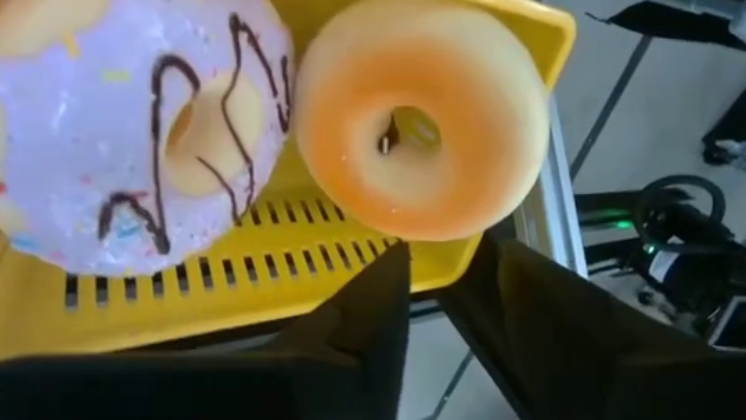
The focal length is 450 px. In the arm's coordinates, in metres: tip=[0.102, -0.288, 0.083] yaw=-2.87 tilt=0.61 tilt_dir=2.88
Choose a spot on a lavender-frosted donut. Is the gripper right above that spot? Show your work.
Lavender-frosted donut: pixel (126, 143)
Going straight down, the gripper lands at: (378, 169)
Gap right in the picture ~ -0.060 m
Gap up in the picture ~ 0.029 m
Picture right, in the arm's axes = (cos(yaw), sin(yaw)) = (cos(-2.87), sin(-2.87)) = (-0.963, -0.268)
Picture up, in the arm's axes = (-sin(yaw), cos(yaw)) = (0.268, -0.963)
Move = gap right * picture right + gap up * picture up = -0.060 * (-0.963, -0.268) + 0.029 * (0.268, -0.963) = (0.066, -0.012) m
Target = tip + move = (0.102, -0.288) + (0.066, -0.012) = (0.168, -0.300) m
Distance to move = sqrt(0.066**2 + (-0.012)**2) = 0.067 m
Lined up (within 0.02 m)? 0.067 >= 0.02, so no
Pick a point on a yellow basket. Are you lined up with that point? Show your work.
Yellow basket: pixel (529, 31)
Going straight down, the gripper lands at: (378, 169)
Gap right in the picture ~ 0.054 m
Gap up in the picture ~ 0.034 m
Picture right, in the arm's axes = (cos(yaw), sin(yaw)) = (cos(-2.87), sin(-2.87)) = (-0.963, -0.268)
Picture up, in the arm's axes = (-sin(yaw), cos(yaw)) = (0.268, -0.963)
Move = gap right * picture right + gap up * picture up = 0.054 * (-0.963, -0.268) + 0.034 * (0.268, -0.963) = (-0.043, -0.047) m
Target = tip + move = (0.102, -0.288) + (-0.043, -0.047) = (0.059, -0.335) m
Distance to move = sqrt((-0.043)**2 + (-0.047)**2) = 0.064 m
Lined up (within 0.02 m)? 0.064 >= 0.02, so no
